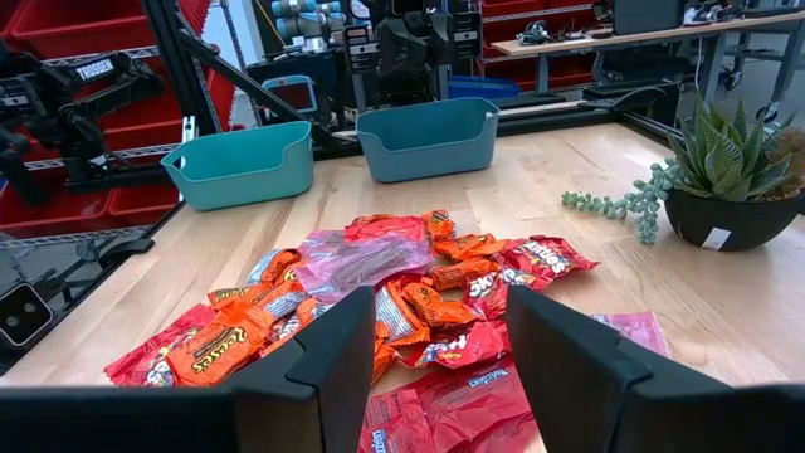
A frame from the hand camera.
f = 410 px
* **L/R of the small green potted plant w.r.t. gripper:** Right.
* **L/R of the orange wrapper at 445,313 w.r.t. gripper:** Right.
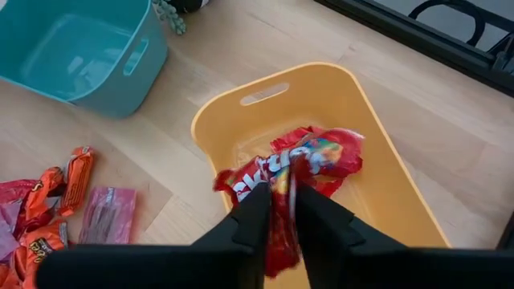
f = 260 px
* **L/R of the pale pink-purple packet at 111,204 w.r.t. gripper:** Left.
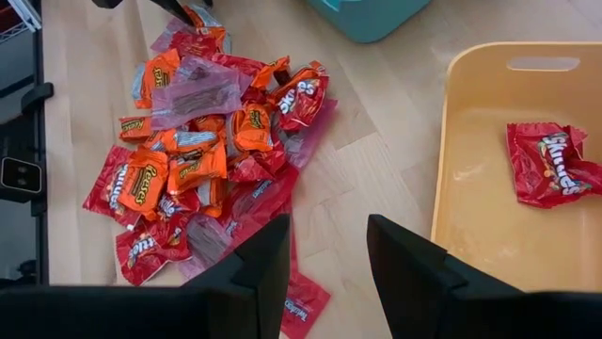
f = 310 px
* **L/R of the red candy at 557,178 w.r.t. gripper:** Right.
